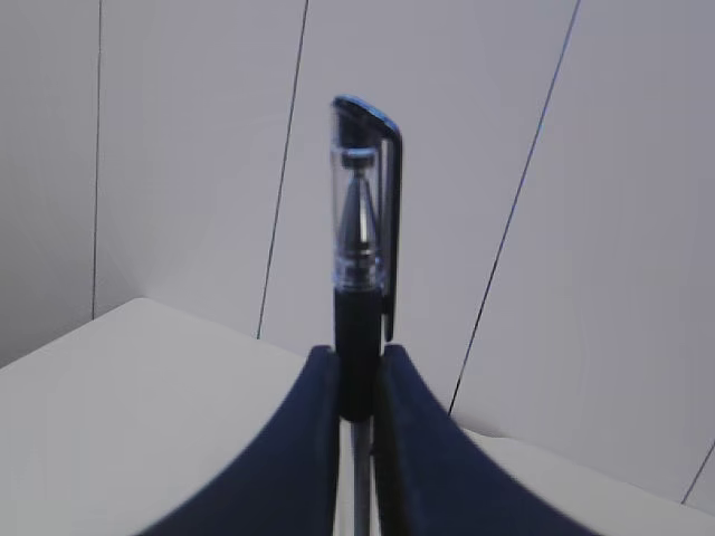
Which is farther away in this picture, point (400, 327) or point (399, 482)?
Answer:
point (400, 327)
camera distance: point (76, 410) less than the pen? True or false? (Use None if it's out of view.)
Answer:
False.
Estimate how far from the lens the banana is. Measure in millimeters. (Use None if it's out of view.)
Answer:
None
